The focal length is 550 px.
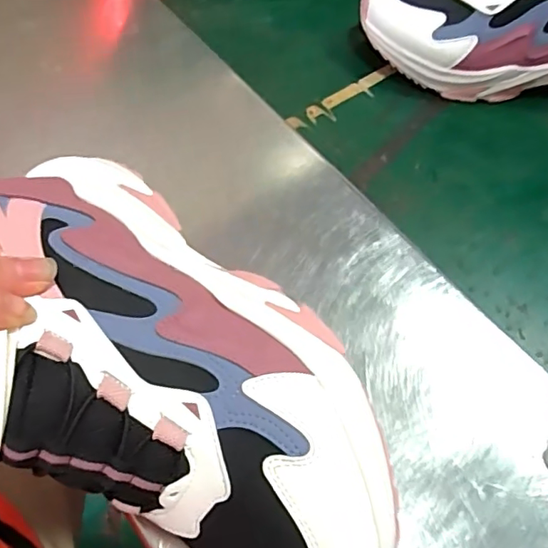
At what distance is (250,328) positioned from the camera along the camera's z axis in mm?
226

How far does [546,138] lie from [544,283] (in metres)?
0.143

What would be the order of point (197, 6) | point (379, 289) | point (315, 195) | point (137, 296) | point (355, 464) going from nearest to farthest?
point (355, 464)
point (137, 296)
point (379, 289)
point (315, 195)
point (197, 6)

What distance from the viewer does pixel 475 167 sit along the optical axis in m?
0.454

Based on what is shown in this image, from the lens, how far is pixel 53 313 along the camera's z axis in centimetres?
20.6

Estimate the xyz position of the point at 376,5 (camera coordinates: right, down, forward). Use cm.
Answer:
(8.0, -21.6, 47.5)

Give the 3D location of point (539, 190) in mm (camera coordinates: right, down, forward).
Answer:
(198, -60, 443)

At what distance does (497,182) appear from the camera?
44.8 cm

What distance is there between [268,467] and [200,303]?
7.2cm

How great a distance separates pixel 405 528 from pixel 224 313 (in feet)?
0.488

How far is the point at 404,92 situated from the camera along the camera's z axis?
0.492 metres

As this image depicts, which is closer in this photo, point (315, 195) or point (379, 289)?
point (379, 289)

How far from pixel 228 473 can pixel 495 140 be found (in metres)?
0.379

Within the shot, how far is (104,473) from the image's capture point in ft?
0.653

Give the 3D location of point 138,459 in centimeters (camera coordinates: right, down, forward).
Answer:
(-5.2, 7.1, 20.0)

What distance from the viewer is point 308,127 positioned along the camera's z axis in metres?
0.460

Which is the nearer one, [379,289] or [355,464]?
[355,464]

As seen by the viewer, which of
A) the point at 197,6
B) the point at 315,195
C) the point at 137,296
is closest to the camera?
the point at 137,296

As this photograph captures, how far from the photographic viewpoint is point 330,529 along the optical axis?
0.639 feet

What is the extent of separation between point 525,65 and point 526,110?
0.126ft

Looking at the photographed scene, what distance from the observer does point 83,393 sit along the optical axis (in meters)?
0.197

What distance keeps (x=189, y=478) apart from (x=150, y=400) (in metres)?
0.034

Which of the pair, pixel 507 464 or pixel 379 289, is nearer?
pixel 507 464
